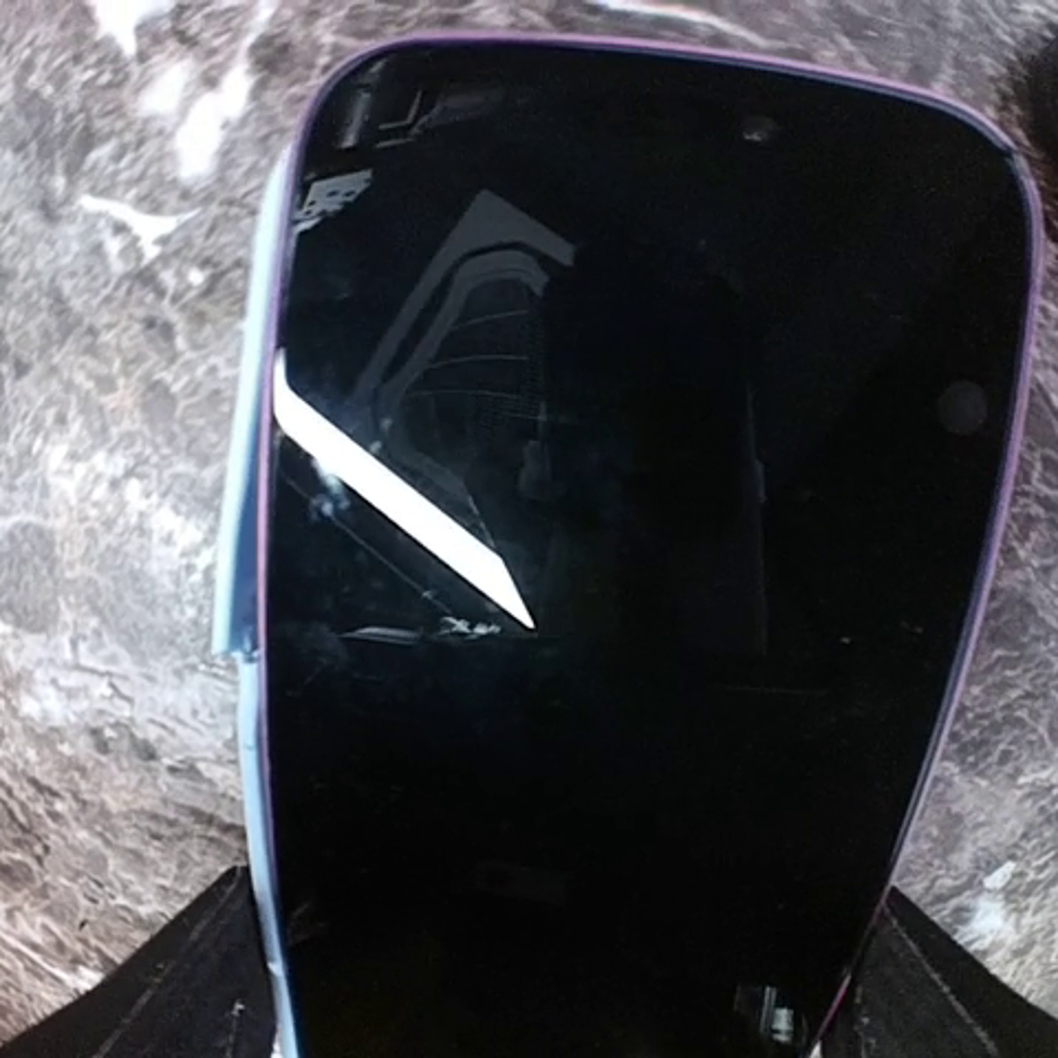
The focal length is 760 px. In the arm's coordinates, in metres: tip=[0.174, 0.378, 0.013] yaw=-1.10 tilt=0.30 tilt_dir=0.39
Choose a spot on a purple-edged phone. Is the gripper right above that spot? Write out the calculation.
Purple-edged phone: at (631, 408)
Where the gripper would land: (547, 914)
Offset right in the picture ≈ 0.009 m
Offset up in the picture ≈ 0.066 m
Picture right, in the arm's axes = (cos(yaw), sin(yaw)) = (cos(-1.10), sin(-1.10)) = (0.454, -0.891)
Picture up, in the arm's axes = (-sin(yaw), cos(yaw)) = (0.891, 0.454)
Move = offset right · picture right + offset up · picture up = 0.009 · (0.454, -0.891) + 0.066 · (0.891, 0.454) = (0.063, 0.022) m
New position = tip + move = (0.174, 0.378) + (0.063, 0.022) = (0.237, 0.400) m
Length of the move = √(0.063² + 0.022²) = 0.067 m
Lined up (within 0.02 m)? 0.067 ≥ 0.02, so no
